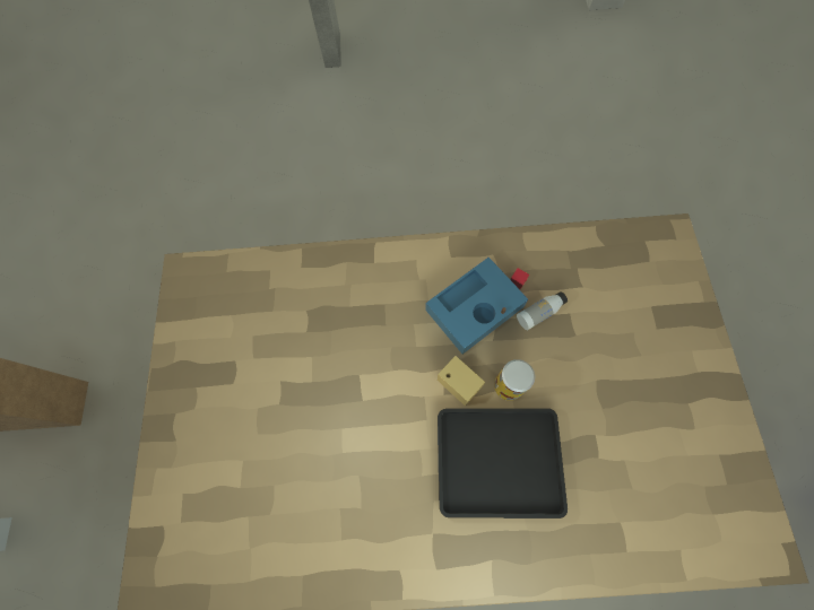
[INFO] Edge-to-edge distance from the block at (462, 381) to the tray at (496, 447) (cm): 1 cm
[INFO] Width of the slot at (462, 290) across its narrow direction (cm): 5 cm
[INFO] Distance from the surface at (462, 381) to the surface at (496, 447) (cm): 16 cm
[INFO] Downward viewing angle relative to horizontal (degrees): 70 degrees
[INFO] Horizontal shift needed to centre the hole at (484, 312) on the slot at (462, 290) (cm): 7 cm
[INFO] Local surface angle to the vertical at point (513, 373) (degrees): 90 degrees
